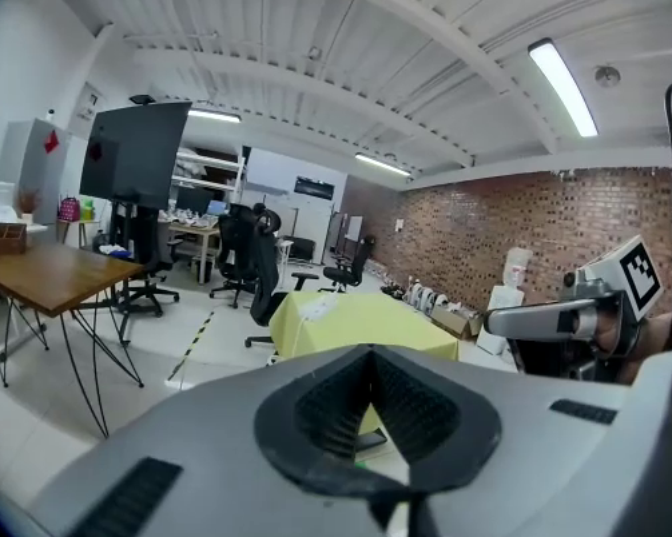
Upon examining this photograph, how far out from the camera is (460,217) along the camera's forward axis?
287.8cm

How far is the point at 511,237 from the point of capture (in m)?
2.02

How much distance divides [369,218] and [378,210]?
0.58m

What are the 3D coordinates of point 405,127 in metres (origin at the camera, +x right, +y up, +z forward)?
(0.915, 1.941, 2.264)

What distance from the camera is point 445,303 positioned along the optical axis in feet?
9.31

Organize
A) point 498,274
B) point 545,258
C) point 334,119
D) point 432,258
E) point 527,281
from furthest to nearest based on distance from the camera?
point 432,258 → point 334,119 → point 498,274 → point 527,281 → point 545,258

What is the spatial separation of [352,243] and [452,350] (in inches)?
228.57

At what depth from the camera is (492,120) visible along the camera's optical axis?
1627 millimetres

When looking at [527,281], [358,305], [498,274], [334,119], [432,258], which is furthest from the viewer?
[432,258]

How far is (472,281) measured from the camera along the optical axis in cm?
258.2

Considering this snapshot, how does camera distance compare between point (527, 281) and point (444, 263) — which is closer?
point (527, 281)

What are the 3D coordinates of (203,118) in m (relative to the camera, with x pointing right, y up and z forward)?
(-2.645, 2.749, 2.952)

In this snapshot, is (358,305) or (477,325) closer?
(358,305)

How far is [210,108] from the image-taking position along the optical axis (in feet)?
9.13

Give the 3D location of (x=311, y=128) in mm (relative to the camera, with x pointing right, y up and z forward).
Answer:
(-527, 2615, 3309)

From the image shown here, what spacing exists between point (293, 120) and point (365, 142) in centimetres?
141.2

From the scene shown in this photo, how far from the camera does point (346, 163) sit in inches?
159.23

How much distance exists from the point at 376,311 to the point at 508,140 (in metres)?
3.04

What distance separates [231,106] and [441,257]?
4.64 meters

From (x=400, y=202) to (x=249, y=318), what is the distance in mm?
4184

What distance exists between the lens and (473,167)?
261.7cm

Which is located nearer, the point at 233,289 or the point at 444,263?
the point at 233,289

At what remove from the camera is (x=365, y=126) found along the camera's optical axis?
278.8 centimetres
